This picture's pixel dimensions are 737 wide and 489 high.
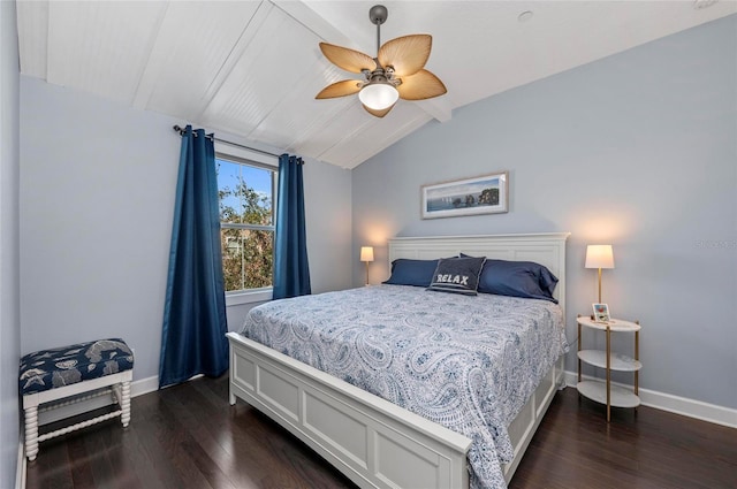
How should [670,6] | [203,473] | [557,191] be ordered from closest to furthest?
[203,473] → [670,6] → [557,191]

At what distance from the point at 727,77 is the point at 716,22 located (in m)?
0.42

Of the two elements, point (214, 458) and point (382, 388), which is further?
point (214, 458)

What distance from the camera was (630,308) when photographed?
2529mm

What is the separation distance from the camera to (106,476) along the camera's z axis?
5.59 ft

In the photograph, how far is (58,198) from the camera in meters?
2.27

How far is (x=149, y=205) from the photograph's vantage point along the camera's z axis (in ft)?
8.91

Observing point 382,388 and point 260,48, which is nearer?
point 382,388

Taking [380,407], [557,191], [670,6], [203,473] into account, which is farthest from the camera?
[557,191]

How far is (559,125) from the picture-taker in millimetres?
2883

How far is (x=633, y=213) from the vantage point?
8.21 ft

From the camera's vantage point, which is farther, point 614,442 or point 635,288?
point 635,288

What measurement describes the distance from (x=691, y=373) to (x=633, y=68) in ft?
7.93

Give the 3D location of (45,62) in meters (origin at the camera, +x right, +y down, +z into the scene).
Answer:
(-2.24, -1.26, 2.13)

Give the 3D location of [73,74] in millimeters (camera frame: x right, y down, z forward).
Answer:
(-2155, -1243, 2242)

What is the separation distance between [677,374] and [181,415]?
3756 mm

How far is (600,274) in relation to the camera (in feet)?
8.28

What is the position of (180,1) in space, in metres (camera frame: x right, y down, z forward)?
(-1.19, -1.54, 1.94)

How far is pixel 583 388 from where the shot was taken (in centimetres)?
243

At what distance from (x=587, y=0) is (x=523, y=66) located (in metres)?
0.71

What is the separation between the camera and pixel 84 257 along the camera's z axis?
2383 millimetres

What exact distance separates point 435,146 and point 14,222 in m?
3.63

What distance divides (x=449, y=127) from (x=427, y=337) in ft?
9.39
